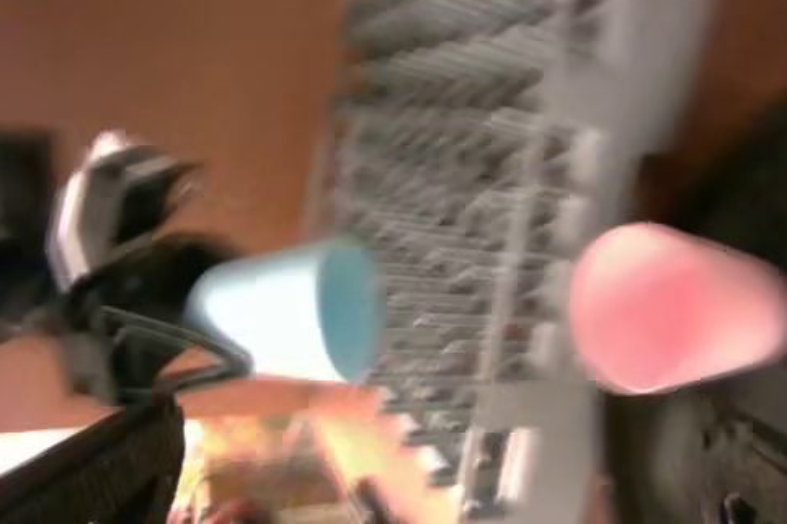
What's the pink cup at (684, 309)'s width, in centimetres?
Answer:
7.0
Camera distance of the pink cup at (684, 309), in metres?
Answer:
0.228
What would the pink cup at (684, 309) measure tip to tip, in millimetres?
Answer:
102
